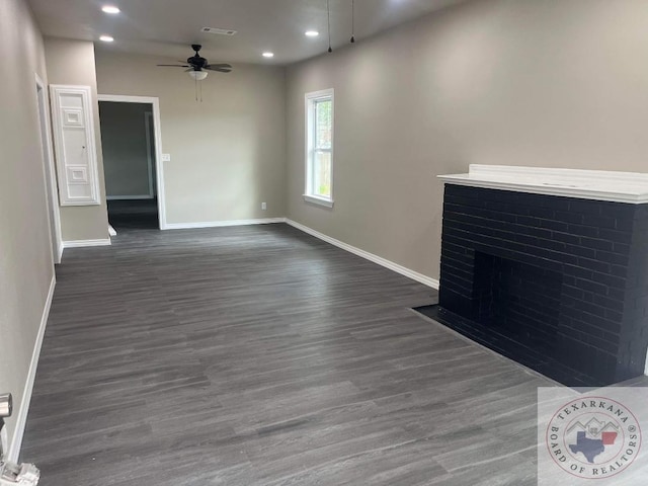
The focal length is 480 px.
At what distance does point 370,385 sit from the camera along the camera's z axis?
9.27 ft

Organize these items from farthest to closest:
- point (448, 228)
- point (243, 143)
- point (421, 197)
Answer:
1. point (243, 143)
2. point (421, 197)
3. point (448, 228)

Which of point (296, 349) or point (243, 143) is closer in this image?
point (296, 349)

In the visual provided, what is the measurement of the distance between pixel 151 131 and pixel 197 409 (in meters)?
10.3

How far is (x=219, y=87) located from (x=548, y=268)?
610 centimetres

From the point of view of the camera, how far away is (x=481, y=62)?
4.05 m

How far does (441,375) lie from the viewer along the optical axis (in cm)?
295

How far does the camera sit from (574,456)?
86.7 inches

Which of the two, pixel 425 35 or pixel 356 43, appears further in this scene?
pixel 356 43

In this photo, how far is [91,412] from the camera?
2508mm

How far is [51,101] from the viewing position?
235 inches

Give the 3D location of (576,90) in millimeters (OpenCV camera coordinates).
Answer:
(1714, -1034, 3281)

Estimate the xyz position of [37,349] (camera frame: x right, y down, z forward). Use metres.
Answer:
(-1.85, 0.69, 3.12)

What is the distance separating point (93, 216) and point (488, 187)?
5163 mm

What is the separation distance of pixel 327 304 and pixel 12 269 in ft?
8.00

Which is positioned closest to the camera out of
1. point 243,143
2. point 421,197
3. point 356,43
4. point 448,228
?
point 448,228

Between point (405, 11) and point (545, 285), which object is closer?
point (545, 285)

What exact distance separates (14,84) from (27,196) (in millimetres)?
758

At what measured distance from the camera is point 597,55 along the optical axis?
3121mm

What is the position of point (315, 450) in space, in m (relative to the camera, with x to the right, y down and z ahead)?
(-0.04, 0.95, 2.22)

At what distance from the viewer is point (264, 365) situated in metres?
3.08

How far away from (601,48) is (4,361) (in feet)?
12.2

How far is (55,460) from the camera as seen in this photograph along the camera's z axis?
2125 millimetres
